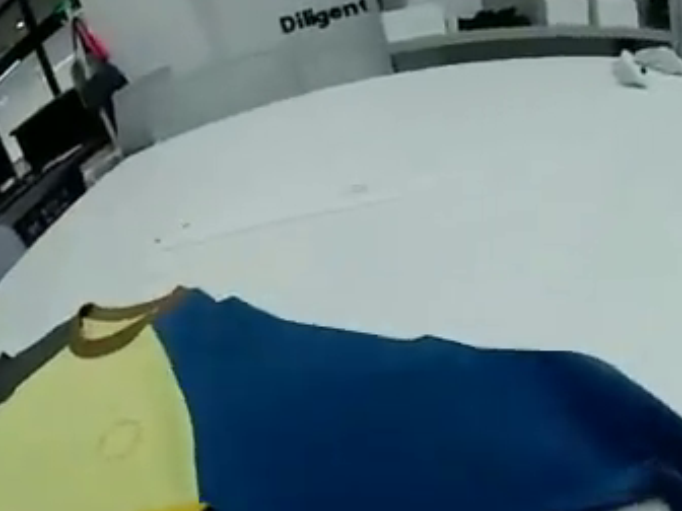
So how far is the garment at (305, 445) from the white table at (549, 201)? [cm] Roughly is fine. ~26 centimeters
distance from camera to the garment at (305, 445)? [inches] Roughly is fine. ~7 inches
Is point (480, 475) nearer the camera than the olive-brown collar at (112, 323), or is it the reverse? Point (480, 475)
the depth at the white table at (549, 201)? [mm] ~317 millimeters
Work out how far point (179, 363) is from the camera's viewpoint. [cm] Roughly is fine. ~27 centimeters
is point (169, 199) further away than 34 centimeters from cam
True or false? True
